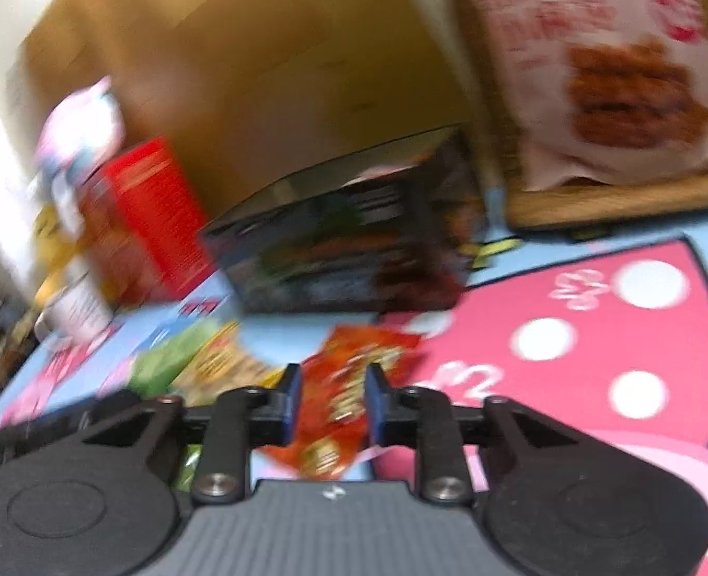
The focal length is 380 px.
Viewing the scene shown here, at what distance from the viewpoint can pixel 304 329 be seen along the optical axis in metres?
0.27

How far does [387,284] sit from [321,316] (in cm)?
6.5

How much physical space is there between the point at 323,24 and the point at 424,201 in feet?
0.81

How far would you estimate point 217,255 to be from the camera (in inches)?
11.64

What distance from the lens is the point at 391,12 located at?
0.29 meters

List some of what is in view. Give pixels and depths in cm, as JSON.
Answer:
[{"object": "orange snack packet", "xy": [352, 390], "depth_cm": 17.9}]

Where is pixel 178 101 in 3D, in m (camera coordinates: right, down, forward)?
(-0.223, -0.240, 0.423)

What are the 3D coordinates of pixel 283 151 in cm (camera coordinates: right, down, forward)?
(-8.0, -15.7, 42.4)

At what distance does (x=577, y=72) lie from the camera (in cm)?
20.9

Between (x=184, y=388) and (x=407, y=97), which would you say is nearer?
(x=184, y=388)

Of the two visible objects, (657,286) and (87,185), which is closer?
(657,286)

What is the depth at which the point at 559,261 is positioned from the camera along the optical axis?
0.20 meters

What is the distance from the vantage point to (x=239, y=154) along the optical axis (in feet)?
1.46

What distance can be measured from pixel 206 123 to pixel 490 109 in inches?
13.11

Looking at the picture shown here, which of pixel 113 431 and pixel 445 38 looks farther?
pixel 445 38

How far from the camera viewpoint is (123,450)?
5.8 cm

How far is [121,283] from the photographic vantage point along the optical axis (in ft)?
1.65

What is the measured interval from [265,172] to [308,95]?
0.12 meters
